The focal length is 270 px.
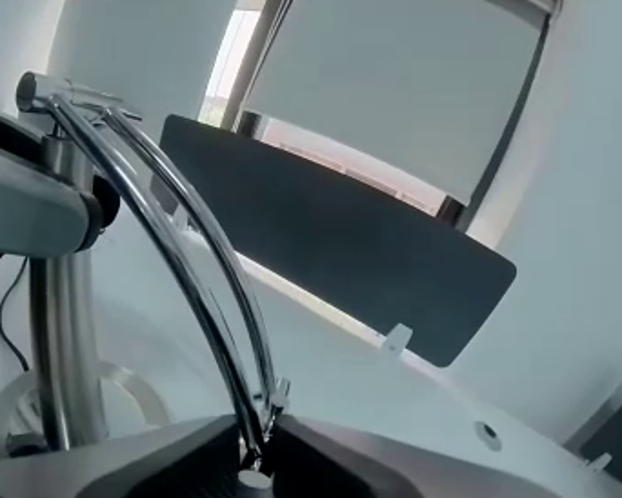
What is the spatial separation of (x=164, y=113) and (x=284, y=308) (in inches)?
31.93

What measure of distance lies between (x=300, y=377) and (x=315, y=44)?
85.1 centimetres

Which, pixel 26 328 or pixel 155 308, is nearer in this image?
pixel 26 328

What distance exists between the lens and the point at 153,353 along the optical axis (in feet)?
0.875

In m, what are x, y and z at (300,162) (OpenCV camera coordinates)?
(-0.017, -0.164, 0.519)

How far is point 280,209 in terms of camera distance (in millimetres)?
546

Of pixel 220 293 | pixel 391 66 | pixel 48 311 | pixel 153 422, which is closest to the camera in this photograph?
pixel 48 311

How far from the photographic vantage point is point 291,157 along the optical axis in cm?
52.2

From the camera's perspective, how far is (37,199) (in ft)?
0.197

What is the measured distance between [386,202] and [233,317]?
32.4 cm

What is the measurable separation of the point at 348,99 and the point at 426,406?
0.748 metres

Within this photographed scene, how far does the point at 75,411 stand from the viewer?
0.102 metres

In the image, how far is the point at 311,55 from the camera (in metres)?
0.729

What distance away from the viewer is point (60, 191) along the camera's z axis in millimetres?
68

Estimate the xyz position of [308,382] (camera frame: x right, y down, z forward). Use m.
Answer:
(0.000, 0.182, 0.348)

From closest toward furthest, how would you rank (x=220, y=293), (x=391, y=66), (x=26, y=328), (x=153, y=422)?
(x=153, y=422) → (x=26, y=328) → (x=220, y=293) → (x=391, y=66)

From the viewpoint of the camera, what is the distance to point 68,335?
9.7cm

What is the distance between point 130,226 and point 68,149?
0.548m

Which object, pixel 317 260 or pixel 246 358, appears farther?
pixel 317 260

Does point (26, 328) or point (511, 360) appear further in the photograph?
point (511, 360)

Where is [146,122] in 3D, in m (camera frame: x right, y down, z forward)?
(-0.577, -0.481, 0.861)

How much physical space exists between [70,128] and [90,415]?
0.154 meters

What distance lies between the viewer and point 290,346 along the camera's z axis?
407mm
